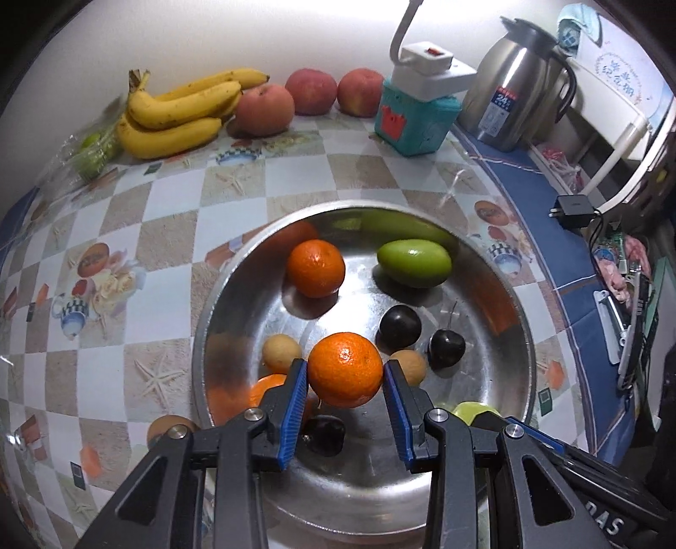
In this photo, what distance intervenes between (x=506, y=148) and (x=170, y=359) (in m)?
0.571

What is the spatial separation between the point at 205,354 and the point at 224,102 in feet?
0.966

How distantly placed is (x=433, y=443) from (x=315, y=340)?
0.120 meters

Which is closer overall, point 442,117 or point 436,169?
point 442,117

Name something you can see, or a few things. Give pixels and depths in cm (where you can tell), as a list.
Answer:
- white power strip [431, 82]: 17.7 cm
- round steel bowl [524, 338]: 16.5 cm
- steel kettle [513, 91]
- green fruit [413, 263]: 17.8 cm

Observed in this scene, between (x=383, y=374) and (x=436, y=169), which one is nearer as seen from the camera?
(x=383, y=374)

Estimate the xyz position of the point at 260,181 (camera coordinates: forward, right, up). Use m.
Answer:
(0.230, -0.082, 0.115)

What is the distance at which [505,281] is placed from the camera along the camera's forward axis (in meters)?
0.182

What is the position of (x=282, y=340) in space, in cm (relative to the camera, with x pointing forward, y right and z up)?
(15.5, -3.7, -2.6)

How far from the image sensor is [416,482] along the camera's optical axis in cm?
14.1

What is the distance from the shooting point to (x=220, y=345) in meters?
0.146

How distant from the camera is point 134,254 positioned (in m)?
0.184

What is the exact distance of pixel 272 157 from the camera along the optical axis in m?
0.248

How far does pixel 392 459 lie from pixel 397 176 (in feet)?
0.878

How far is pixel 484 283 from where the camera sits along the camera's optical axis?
19.2 centimetres

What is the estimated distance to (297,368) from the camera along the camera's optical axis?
112mm

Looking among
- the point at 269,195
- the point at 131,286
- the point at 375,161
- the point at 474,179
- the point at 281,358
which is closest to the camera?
the point at 281,358

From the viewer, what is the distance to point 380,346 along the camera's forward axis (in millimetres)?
182
